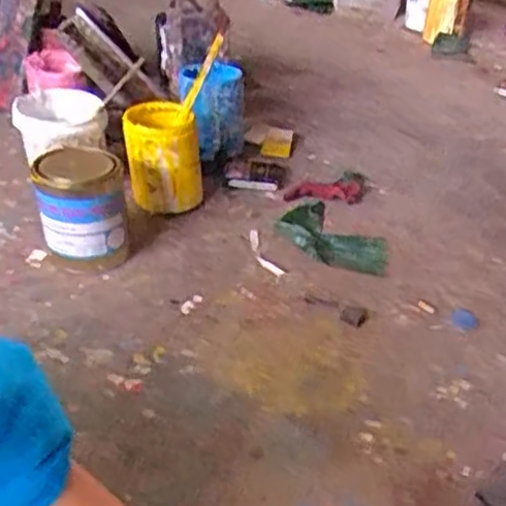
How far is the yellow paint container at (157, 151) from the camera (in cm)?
104.0
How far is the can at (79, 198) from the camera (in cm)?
90.6
